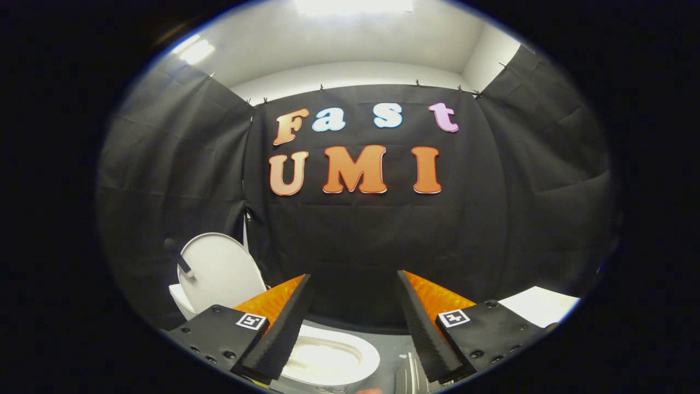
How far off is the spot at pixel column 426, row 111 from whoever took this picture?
about 93.2 cm
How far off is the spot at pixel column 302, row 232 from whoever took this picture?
about 112.2 cm
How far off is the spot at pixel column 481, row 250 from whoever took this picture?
about 81.9 cm
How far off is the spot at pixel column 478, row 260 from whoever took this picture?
about 81.8 cm
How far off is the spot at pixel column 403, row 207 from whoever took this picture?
about 96.0 cm
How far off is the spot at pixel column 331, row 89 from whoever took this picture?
about 108.8 cm
